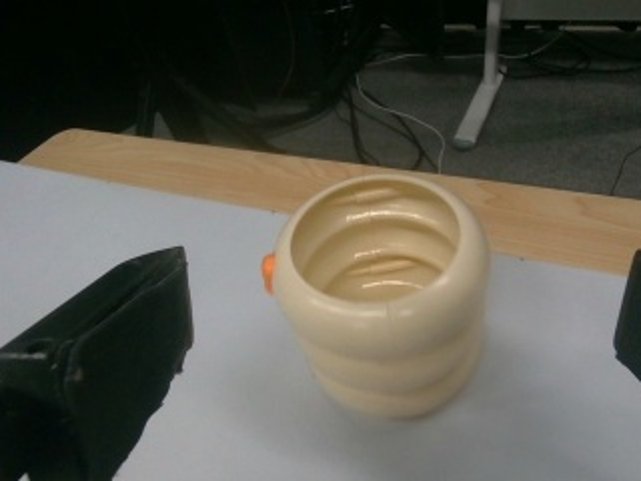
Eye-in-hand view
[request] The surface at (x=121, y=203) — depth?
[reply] Approximately 0.432 meters.
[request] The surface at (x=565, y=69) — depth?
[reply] Approximately 1.549 meters.
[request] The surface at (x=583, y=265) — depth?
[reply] Approximately 0.296 meters.
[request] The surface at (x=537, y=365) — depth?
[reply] Approximately 0.237 meters.
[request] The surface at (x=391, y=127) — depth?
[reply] Approximately 1.550 meters.
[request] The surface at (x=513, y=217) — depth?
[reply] Approximately 0.339 meters.
